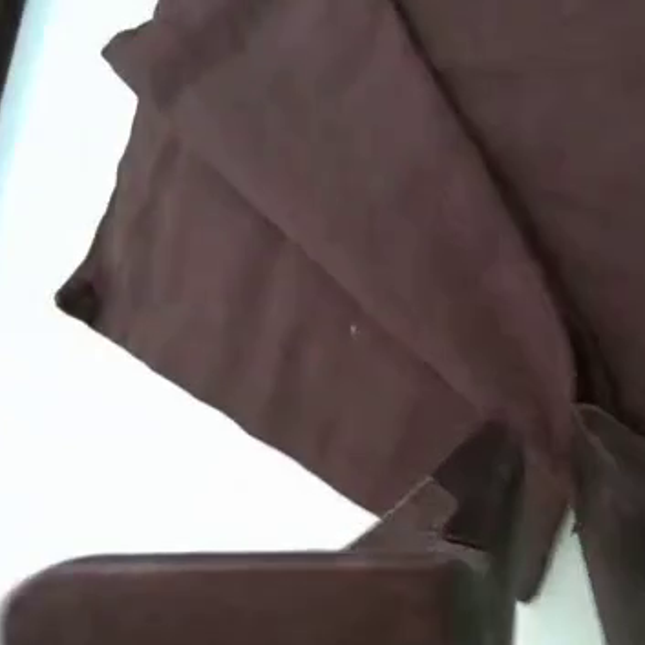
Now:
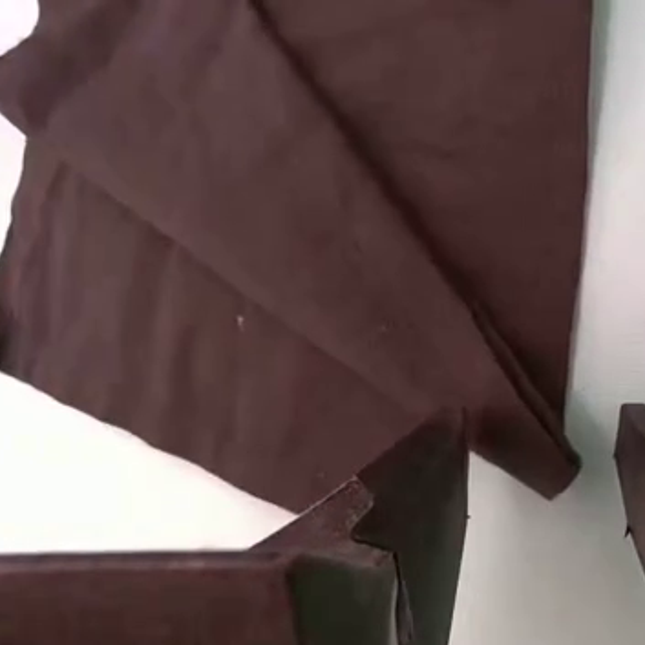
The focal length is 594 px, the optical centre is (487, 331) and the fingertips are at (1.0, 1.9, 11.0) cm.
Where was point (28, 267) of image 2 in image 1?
[132, 233]
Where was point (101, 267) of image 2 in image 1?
[209, 248]
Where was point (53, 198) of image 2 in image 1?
[164, 169]
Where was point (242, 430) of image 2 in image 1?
[346, 435]
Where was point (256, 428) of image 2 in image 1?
[361, 436]
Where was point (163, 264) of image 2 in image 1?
[275, 256]
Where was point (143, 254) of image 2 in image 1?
[255, 243]
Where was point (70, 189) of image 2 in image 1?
[182, 164]
